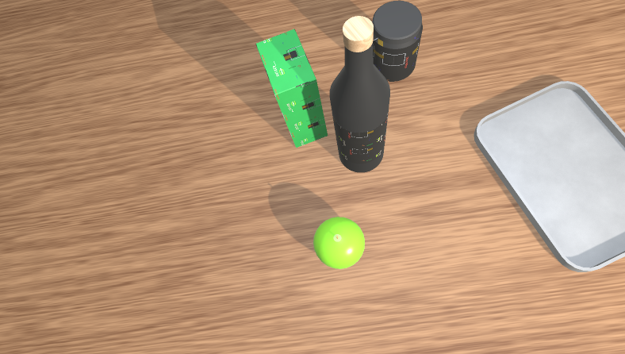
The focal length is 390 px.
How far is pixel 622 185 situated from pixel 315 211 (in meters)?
0.47

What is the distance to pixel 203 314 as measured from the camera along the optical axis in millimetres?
598

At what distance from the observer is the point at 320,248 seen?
550 millimetres

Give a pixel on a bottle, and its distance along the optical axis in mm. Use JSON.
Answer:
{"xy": [359, 100], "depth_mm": 451}

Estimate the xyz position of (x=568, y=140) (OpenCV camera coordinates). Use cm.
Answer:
(40.6, -5.7, 61.6)

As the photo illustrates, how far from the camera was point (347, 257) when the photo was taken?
54.2 cm

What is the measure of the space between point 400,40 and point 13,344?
78.6cm

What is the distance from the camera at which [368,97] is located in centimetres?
45.0

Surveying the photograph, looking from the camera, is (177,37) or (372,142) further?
(177,37)

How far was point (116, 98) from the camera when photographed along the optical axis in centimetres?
76.3

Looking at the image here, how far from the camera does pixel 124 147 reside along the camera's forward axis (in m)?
0.72

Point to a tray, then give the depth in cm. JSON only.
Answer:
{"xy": [569, 174], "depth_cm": 59.8}

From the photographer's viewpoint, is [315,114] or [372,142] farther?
[315,114]

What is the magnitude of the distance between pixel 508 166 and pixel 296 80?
1.196 feet

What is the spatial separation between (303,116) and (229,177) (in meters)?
0.18

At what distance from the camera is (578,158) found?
60.4cm

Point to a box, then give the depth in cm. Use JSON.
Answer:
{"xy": [293, 86], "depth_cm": 51.5}

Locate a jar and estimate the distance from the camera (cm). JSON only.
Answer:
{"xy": [396, 39], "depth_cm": 59.0}

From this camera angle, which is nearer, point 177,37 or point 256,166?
point 256,166

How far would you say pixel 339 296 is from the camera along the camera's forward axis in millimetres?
582

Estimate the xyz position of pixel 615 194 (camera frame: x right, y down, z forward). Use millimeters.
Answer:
(452, 25, 579)
